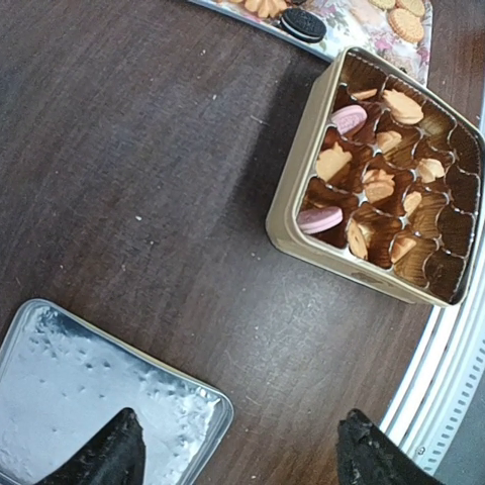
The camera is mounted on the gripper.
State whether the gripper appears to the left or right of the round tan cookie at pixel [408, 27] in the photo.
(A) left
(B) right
A
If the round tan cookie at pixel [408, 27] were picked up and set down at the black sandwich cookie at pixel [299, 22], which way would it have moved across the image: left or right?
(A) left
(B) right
A
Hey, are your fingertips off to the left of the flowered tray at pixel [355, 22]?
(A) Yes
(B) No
A
